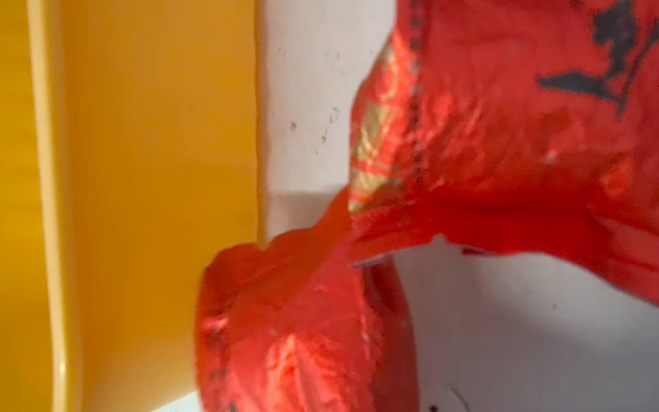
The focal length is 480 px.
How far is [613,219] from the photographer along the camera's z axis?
0.07m

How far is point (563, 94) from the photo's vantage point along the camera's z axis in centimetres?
6.5

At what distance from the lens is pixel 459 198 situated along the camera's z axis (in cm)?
7.7

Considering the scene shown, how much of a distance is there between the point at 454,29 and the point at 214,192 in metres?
0.09

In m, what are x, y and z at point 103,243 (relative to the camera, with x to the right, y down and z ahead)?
(-0.049, 0.008, 0.109)

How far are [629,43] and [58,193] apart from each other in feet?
0.34

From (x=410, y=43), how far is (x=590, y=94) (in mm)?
25

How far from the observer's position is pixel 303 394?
8.7 cm

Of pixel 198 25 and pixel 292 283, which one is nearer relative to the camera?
pixel 292 283

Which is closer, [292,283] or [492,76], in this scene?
[492,76]

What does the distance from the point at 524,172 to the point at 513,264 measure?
0.04 m

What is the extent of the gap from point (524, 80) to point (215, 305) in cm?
7.6

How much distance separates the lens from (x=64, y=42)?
10.2 centimetres

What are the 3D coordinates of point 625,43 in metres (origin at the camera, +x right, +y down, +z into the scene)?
(0.040, -0.020, 0.064)

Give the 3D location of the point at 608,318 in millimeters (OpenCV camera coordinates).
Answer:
(55, 21, 90)

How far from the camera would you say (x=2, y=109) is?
23.0 centimetres

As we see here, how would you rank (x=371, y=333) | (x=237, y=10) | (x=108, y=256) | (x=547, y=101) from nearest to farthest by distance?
(x=547, y=101)
(x=371, y=333)
(x=108, y=256)
(x=237, y=10)

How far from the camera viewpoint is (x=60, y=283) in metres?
0.10

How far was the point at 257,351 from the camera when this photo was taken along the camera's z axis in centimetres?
9.4

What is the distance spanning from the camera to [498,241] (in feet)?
0.24

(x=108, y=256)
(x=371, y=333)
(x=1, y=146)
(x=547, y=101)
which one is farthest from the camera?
(x=1, y=146)

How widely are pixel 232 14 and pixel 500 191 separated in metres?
0.10

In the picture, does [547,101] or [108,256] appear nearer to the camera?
[547,101]
